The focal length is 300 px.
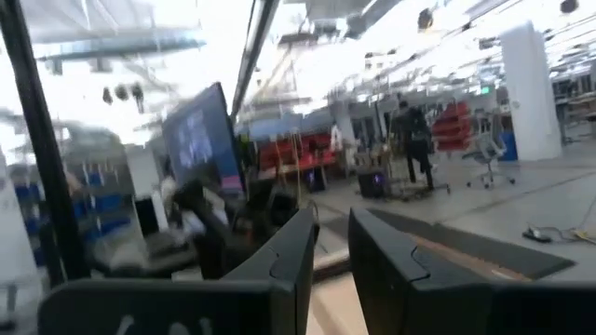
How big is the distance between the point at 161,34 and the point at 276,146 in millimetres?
2672

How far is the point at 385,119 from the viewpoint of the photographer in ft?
18.291

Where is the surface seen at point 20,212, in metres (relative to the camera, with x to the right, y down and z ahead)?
(-3.766, 0.581, 3.991)

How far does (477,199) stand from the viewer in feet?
13.415

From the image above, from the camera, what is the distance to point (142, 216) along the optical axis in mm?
1912

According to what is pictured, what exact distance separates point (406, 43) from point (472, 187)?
2693mm

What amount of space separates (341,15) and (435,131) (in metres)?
2.579

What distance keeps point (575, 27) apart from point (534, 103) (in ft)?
4.190

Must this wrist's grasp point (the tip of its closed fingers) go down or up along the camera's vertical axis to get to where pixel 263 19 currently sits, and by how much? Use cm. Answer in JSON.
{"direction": "up", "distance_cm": 176.0}

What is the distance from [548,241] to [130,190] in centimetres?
586.4

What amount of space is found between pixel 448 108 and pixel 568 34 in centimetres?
206.5

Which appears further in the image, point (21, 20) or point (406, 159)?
point (406, 159)

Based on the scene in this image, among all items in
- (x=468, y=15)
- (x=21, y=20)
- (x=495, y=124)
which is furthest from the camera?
(x=495, y=124)

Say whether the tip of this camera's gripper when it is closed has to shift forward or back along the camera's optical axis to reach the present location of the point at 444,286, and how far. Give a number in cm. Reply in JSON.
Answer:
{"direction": "back", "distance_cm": 5.4}

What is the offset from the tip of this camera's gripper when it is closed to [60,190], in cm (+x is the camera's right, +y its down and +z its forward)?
(-56.2, 2.9, 57.0)

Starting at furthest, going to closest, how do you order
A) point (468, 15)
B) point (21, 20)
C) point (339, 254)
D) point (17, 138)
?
point (468, 15) > point (17, 138) > point (339, 254) > point (21, 20)

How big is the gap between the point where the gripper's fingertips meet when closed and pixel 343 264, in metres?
0.853

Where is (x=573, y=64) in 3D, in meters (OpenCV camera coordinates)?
(4.420, -1.708, 4.866)

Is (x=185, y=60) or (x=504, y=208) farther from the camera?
(x=185, y=60)

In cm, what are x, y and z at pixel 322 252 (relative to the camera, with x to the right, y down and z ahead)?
(23.8, 96.2, 347.8)

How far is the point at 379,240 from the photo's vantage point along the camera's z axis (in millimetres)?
79

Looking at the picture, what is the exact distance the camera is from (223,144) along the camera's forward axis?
3.805ft

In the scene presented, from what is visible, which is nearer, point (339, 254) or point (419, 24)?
point (339, 254)

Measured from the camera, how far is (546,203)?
3.381 meters

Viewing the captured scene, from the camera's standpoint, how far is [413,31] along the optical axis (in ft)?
16.952

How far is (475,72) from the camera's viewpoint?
16.992 feet

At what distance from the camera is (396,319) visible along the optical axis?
0.070m
